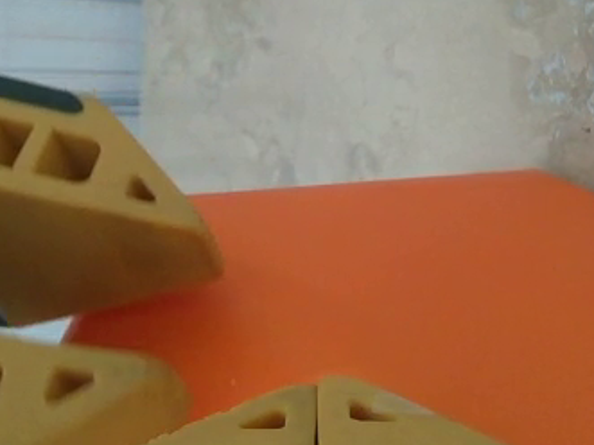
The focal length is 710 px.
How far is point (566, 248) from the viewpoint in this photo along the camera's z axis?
0.19 m

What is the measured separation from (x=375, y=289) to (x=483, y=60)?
15.6 cm

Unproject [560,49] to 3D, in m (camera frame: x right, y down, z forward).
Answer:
(0.094, -0.062, 0.245)

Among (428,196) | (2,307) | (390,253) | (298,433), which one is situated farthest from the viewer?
(428,196)

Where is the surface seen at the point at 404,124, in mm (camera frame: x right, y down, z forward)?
(51, -46, 328)

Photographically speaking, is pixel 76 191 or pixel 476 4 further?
pixel 476 4

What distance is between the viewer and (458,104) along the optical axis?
29.6cm

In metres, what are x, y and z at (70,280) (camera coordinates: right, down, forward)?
(-0.043, 0.011, 0.138)

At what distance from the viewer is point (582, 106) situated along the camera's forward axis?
24.0 centimetres

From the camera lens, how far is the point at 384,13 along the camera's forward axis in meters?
0.34

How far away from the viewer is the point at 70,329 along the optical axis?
14.3 cm

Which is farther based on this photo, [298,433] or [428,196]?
[428,196]

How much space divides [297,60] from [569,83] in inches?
7.95

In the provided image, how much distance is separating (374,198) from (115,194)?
10.8 cm

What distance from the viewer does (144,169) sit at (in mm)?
125

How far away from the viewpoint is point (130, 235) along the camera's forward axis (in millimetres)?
124

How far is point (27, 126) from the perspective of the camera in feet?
0.42

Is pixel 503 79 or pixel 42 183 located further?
pixel 503 79

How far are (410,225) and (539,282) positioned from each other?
4.0cm

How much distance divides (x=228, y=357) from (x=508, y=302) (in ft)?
0.21

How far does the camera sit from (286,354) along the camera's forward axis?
5.30 inches

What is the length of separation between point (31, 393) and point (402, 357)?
0.07 meters

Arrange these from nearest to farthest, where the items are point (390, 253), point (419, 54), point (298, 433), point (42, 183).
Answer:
point (298, 433) → point (42, 183) → point (390, 253) → point (419, 54)
